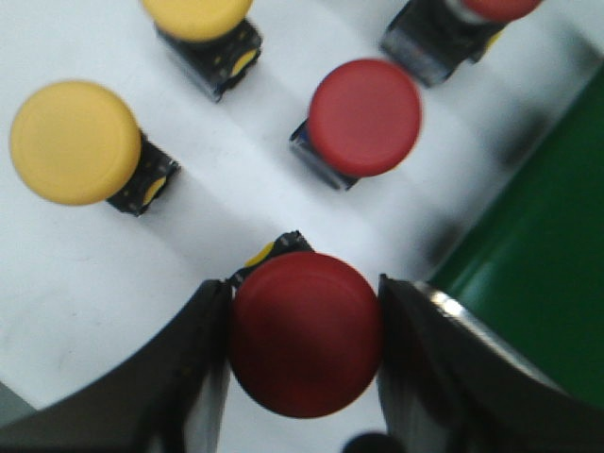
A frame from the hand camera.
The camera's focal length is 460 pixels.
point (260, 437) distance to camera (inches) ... 8.6
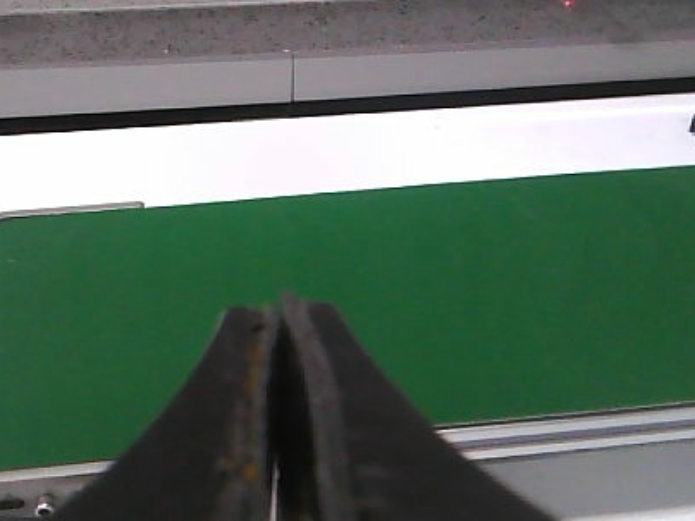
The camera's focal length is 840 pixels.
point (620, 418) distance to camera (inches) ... 14.0
